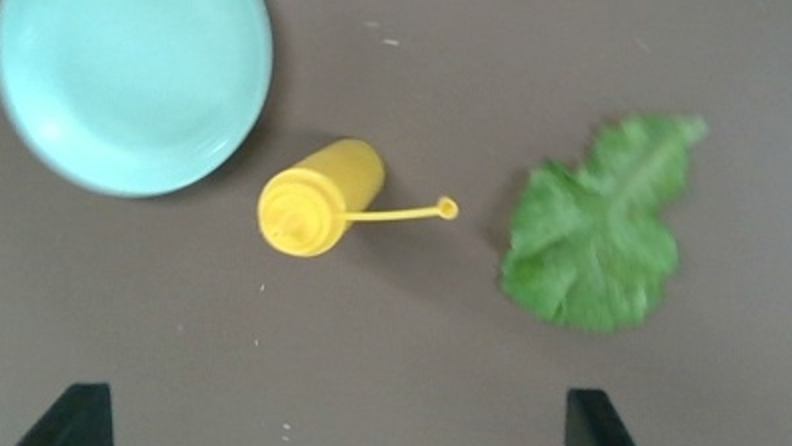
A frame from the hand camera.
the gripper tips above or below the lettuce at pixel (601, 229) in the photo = below
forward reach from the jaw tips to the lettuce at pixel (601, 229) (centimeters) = 34
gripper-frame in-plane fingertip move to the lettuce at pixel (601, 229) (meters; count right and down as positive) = [0.15, 0.05]
